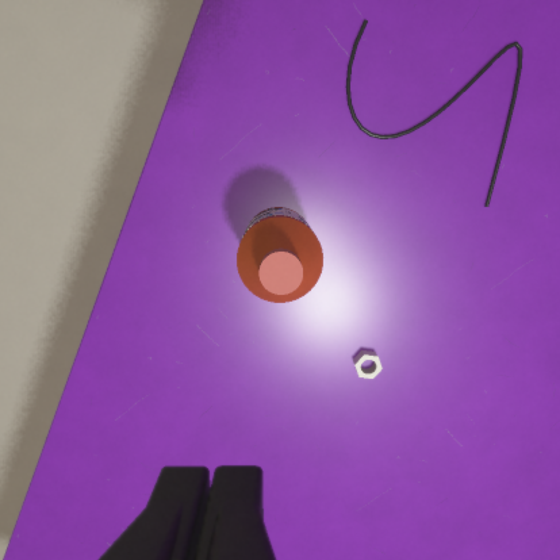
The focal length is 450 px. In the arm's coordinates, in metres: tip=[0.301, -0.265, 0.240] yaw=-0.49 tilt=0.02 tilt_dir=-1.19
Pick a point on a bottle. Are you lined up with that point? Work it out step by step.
Bottle: at (279, 261)
Spot straight below the gripper: (254, 272)
Offset right in the picture ≈ 0.018 m
Offset up in the picture ≈ 0.013 m
Picture right, in the arm's axes = (cos(yaw), sin(yaw)) = (cos(-0.49), sin(-0.49)) = (0.882, -0.471)
Picture up, in the arm's axes = (-sin(yaw), cos(yaw)) = (0.471, 0.882)
Move = offset right × picture right + offset up × picture up = 0.018 × (0.882, -0.471) + 0.013 × (0.471, 0.882) = (0.022, 0.003) m
Target = tip + move = (0.301, -0.265) + (0.022, 0.003) = (0.323, -0.262) m
Distance to move = √(0.022² + 0.003²) = 0.022 m
Lined up (within 0.02 m)? 0.022 ≥ 0.02, so no
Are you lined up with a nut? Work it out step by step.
Nut: at (369, 371)
Spot straight below the gripper: (254, 272)
Offset right in the picture ≈ 0.116 m
Offset up in the picture ≈ -0.133 m
Picture right, in the arm's axes = (cos(yaw), sin(yaw)) = (cos(-0.49), sin(-0.49)) = (0.882, -0.471)
Picture up, in the arm's axes = (-sin(yaw), cos(yaw)) = (0.471, 0.882)
Move = offset right × picture right + offset up × picture up = 0.116 × (0.882, -0.471) + (-0.133) × (0.471, 0.882) = (0.040, -0.172) m
Target = tip + move = (0.301, -0.265) + (0.040, -0.172) = (0.341, -0.437) m
Distance to move = √(0.040² + (-0.172)²) = 0.177 m
Lined up (within 0.02 m)? 0.177 ≥ 0.02, so no
